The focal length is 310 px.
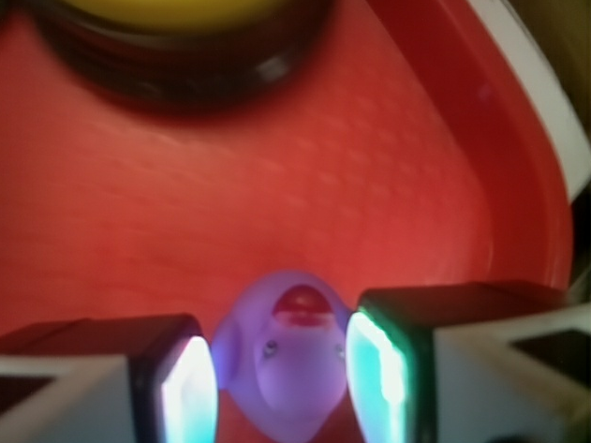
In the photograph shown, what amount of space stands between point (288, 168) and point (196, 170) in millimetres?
32

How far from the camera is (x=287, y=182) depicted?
0.109 m

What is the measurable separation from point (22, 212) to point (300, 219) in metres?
0.091

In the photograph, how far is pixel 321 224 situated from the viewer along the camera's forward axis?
111 millimetres

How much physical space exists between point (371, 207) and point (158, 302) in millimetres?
81

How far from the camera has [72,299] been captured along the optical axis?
0.092 metres

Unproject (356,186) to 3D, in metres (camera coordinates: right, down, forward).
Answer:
(0.022, -0.013, 0.114)

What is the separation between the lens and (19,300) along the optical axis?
88 millimetres

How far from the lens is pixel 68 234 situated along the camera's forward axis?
0.092 metres

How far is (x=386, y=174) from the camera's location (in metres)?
0.117

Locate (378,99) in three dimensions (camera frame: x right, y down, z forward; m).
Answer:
(0.032, -0.046, 0.118)

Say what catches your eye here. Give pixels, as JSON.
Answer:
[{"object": "duck", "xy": [285, 348]}]

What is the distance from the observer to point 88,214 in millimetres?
94

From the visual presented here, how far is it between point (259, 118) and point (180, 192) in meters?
0.038

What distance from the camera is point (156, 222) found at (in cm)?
9.9
